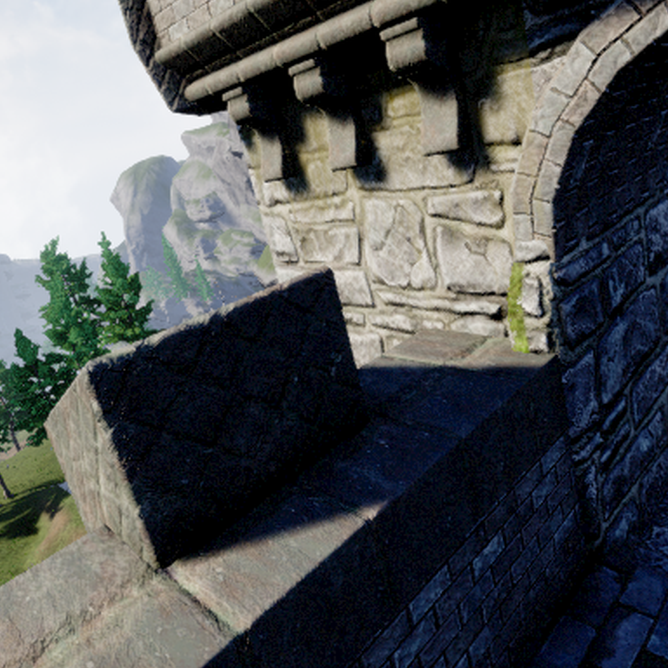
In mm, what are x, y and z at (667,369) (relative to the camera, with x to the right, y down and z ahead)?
(3099, 326, 4907)

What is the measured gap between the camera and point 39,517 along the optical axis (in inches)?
1263

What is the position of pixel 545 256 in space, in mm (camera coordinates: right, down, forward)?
(1376, -506, 3440)

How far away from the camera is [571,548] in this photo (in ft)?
13.0

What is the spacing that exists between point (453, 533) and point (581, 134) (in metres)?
2.37

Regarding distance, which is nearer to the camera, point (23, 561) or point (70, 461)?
point (70, 461)

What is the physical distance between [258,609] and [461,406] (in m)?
1.57

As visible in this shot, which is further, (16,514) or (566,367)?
(16,514)

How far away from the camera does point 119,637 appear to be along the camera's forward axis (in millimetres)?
2380

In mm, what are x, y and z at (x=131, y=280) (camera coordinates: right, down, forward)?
(-14054, -3984, 41007)

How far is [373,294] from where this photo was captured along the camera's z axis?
4991 mm

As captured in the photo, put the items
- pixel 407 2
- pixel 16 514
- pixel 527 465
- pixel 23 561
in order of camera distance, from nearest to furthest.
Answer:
pixel 407 2, pixel 527 465, pixel 23 561, pixel 16 514

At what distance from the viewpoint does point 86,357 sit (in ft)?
117

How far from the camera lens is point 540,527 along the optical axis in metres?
3.64

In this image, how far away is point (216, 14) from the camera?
433 cm

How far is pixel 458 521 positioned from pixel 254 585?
1.16 m

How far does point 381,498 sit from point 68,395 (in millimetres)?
1501

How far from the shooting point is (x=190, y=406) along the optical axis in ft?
8.77

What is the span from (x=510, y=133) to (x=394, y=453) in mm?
2097

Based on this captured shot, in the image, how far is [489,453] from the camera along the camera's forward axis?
3.18 meters

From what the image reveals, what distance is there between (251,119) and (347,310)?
1939mm

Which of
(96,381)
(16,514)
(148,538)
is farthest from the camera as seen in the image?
(16,514)

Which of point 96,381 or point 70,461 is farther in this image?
point 70,461
